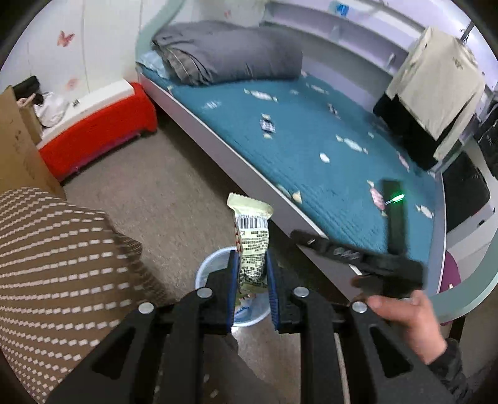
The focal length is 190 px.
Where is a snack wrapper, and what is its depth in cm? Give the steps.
Position in the image: (251, 213)
Opposite edges: (248, 197), (262, 291)
Span in pixels = sqrt((262 - 248)^2 + (291 - 197)^2) = 95 px
Physical span: about 6.7 cm
Depth = focal length * physical span / span in pixels = 190 * 6.7 / 95 = 13.4 cm
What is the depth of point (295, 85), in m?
1.06
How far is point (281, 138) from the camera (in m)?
0.68
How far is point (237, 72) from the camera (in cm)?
83.6
